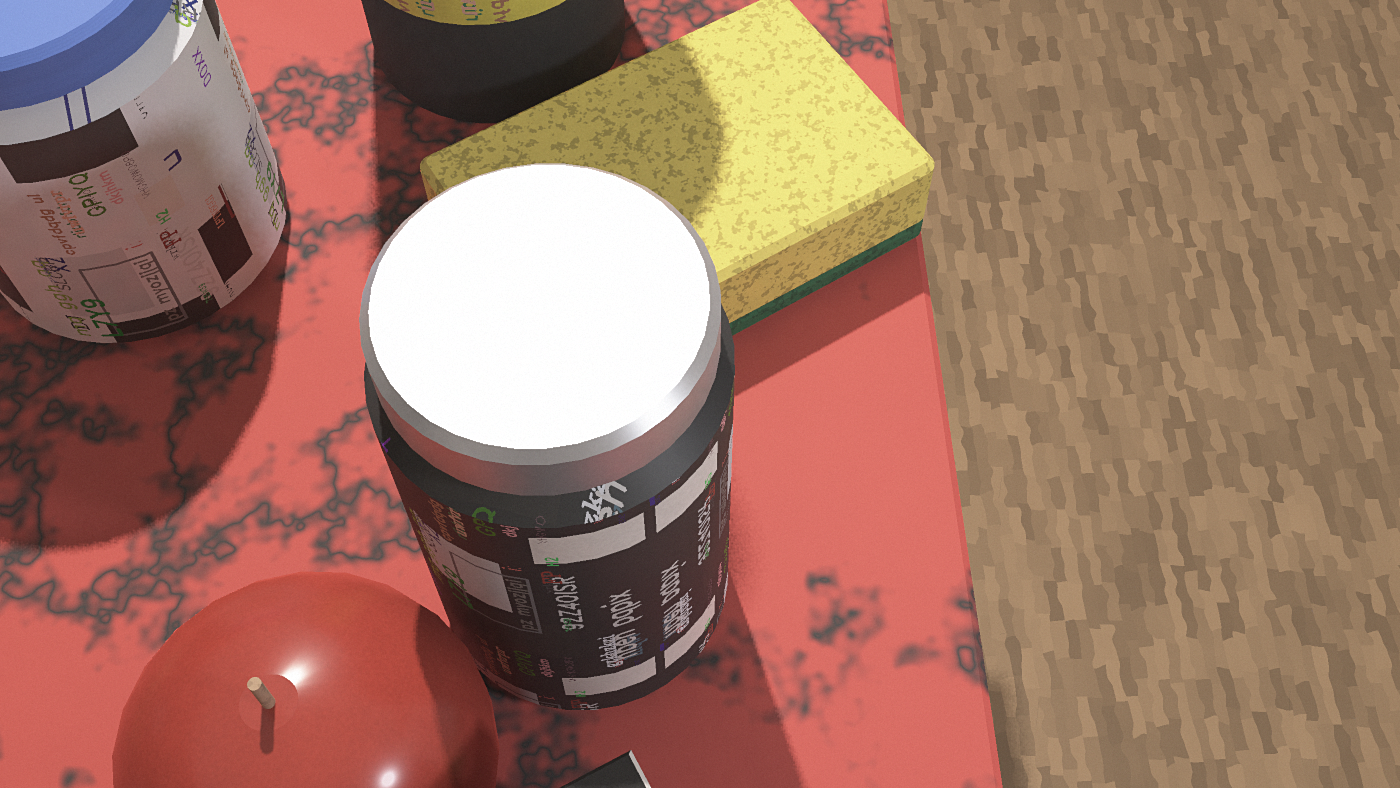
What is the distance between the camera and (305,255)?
1.349ft

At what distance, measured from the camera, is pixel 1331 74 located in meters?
1.524

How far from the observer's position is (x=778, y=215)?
37.9 cm

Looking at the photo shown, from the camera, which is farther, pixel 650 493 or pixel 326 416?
pixel 326 416

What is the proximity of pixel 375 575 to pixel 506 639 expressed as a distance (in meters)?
0.067

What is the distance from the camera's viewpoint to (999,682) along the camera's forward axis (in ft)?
3.941

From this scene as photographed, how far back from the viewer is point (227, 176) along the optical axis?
37.0 centimetres

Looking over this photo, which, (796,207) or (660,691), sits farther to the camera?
(796,207)

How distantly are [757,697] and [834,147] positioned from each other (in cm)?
14.3

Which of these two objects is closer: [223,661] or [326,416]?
[223,661]

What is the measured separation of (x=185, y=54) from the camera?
0.337m

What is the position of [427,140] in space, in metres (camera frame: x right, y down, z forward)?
(-0.078, -0.073, 0.431)

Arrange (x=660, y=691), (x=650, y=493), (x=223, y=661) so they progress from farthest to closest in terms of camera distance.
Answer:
1. (x=660, y=691)
2. (x=223, y=661)
3. (x=650, y=493)

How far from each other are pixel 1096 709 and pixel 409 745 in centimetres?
99.9

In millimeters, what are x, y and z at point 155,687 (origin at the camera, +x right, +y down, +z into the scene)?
(-103, 56, 284)

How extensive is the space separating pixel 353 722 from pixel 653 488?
7.3 cm

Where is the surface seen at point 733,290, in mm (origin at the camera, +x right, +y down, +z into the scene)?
(8, -26, 378)

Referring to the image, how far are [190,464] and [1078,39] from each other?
1.337 metres

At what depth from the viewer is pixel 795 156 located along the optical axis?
1.275ft

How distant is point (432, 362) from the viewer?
0.250 meters

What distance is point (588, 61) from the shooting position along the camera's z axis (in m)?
0.431

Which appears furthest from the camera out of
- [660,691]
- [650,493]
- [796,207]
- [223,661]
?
[796,207]

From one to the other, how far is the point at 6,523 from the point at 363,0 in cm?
16.9
